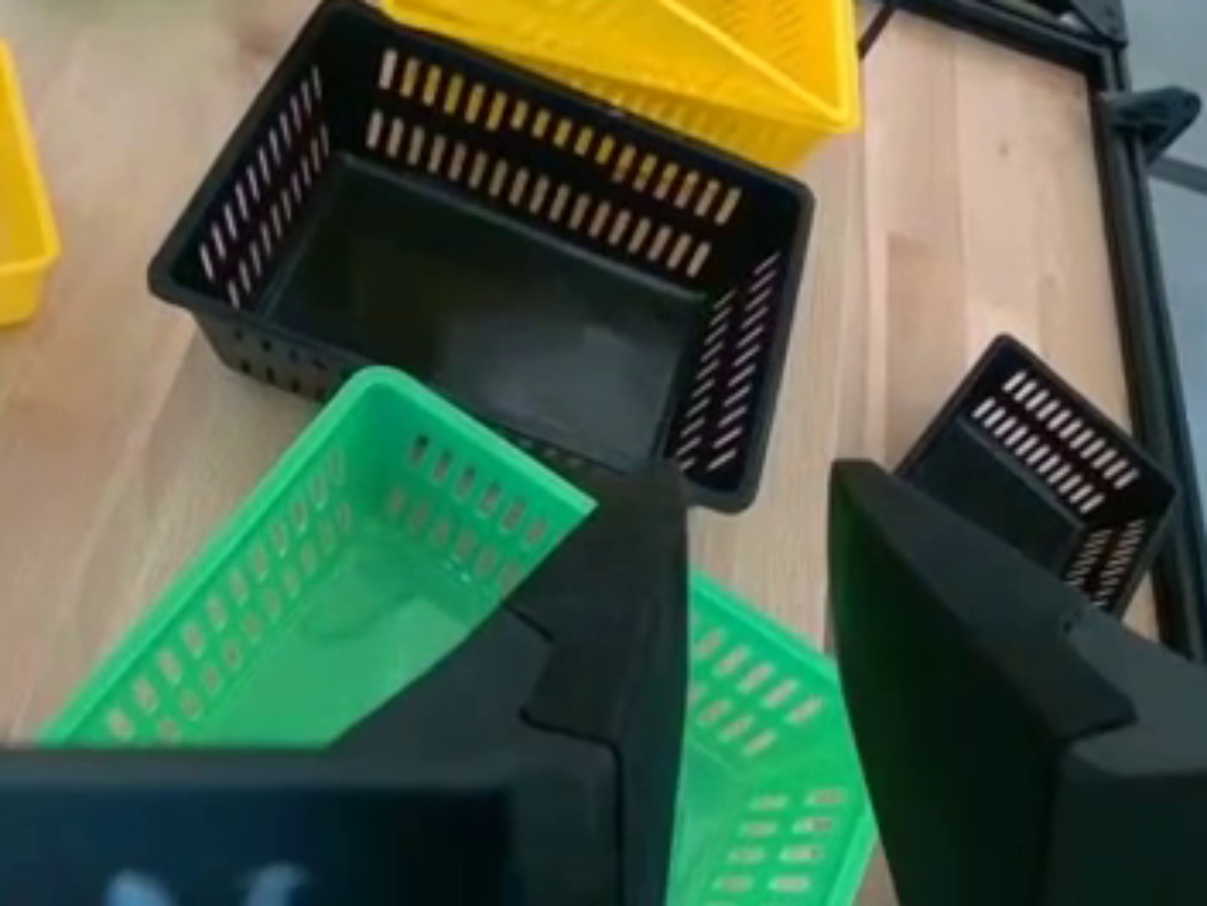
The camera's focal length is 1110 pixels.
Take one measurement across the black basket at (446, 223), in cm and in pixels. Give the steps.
Physical size ≈ 15.6 cm
Edge pixels: (221, 154), (777, 383)
Size in the image = √((777 - 221)² + (383 - 154)²) = 601 px
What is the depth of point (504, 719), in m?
0.058
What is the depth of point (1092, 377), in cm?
61.5
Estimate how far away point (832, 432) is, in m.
0.544
